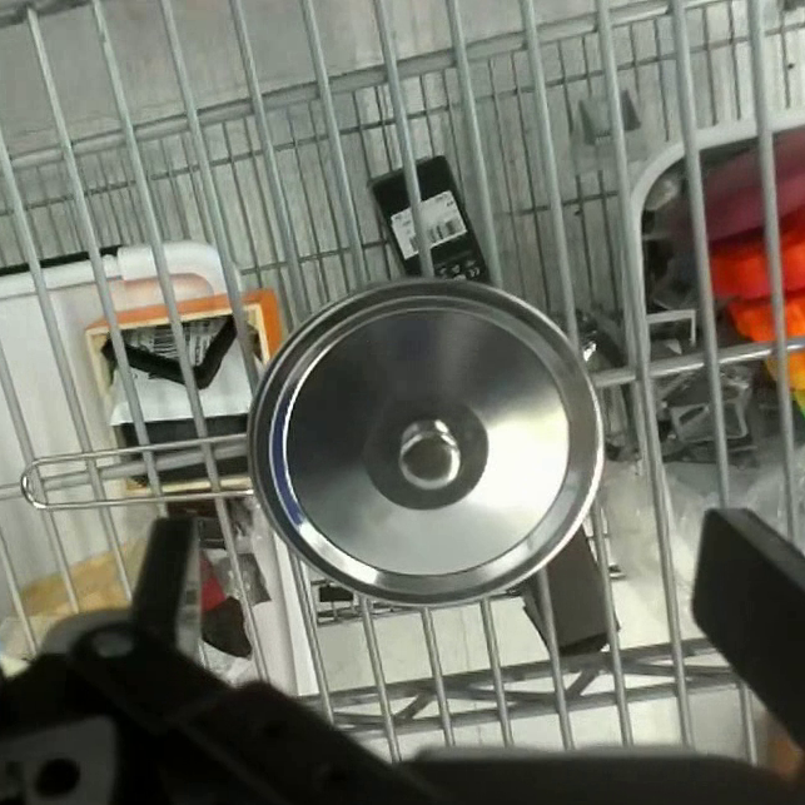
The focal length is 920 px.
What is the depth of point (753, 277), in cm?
64.4
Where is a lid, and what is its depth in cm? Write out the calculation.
Location: (426, 376)
Edges: (248, 443), (601, 443)
Apparent span = 601 - 248 = 353 px
True span ≈ 10.8 cm
Distance = focal length · true span / apparent span = 920 · 10.8 / 353 = 28.1 cm
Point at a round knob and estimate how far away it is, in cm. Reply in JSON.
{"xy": [430, 453], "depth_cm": 28.1}
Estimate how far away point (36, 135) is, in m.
1.005
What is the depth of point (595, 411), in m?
0.277
